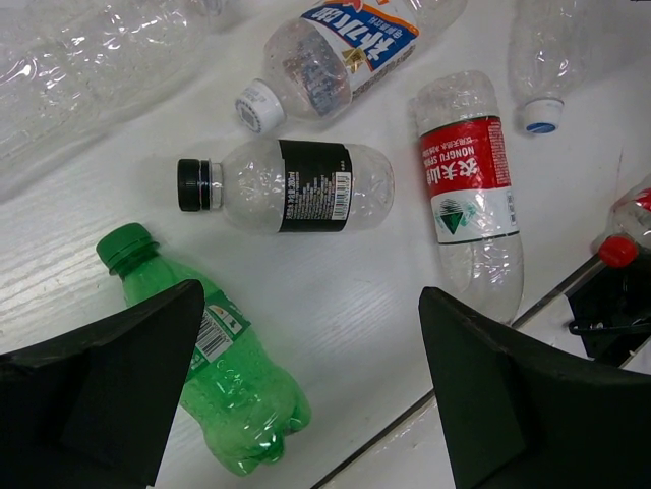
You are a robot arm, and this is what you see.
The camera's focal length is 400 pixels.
The photo places pixel [192, 338] at a depth of 141 mm.
From where the picture was taken, the red-labelled bottle at [468, 195] is about 296 mm away.
Relative to the camera, the black-labelled bottle at [296, 185] sits at a depth of 233 mm.
Measured from the camera, the closer of the green bottle at [229, 378] and pixel [12, 392] is pixel [12, 392].
Depth-wise, of pixel [302, 229] and pixel [82, 331], the nearer is pixel [82, 331].
Pixel [275, 251] sits 288 mm from the camera.
The camera depth at pixel [283, 68] is 245 mm.
Relative to the camera, pixel [488, 268] sits at a depth of 302 mm.
